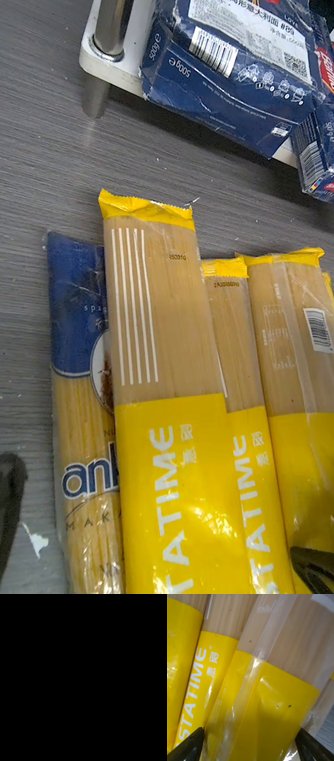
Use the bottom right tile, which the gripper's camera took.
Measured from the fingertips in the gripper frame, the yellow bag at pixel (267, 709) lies 1.4 cm right, 3.5 cm up and 0.8 cm back.
